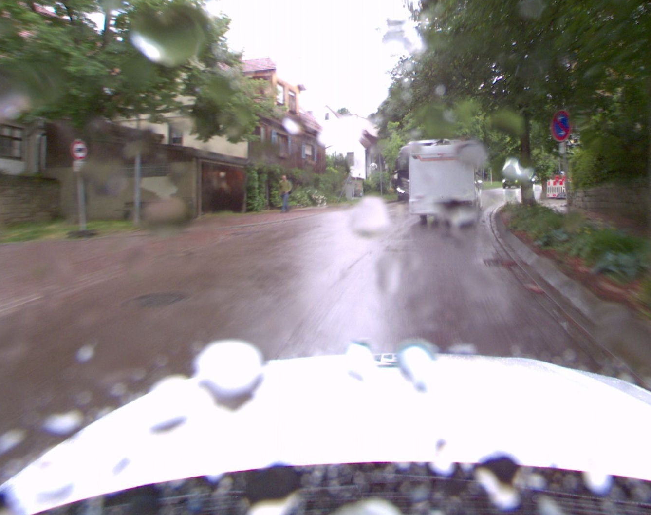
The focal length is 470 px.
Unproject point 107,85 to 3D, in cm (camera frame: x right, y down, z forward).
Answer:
(-637, -507, 1431)

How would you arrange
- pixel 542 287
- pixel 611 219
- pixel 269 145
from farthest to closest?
pixel 269 145 > pixel 611 219 > pixel 542 287

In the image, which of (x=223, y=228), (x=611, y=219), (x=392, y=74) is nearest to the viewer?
(x=611, y=219)

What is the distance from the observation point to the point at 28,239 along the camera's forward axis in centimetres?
1576

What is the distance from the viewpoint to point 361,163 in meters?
46.8

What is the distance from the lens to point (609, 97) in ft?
28.2

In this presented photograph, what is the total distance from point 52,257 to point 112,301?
5890 mm

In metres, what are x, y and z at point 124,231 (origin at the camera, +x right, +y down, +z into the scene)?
(-6.43, -0.97, 16.49)

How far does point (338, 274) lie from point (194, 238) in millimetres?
6938

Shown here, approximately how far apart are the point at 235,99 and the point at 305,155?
15.2 metres

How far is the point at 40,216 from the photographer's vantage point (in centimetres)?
2143

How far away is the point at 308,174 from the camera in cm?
3107

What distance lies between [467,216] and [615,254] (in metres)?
8.89

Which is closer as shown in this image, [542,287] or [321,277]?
[542,287]

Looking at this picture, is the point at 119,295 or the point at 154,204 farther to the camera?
the point at 154,204

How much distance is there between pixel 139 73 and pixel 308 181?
17662 mm

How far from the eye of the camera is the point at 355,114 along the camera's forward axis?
63501 mm

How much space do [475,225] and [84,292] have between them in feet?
35.6

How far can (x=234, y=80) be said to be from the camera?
16.2 m

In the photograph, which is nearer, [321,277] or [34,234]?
[321,277]

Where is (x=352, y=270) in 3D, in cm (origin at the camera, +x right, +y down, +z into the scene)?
(50, 19, 809)

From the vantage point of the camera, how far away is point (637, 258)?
219 inches

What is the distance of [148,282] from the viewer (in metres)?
7.75
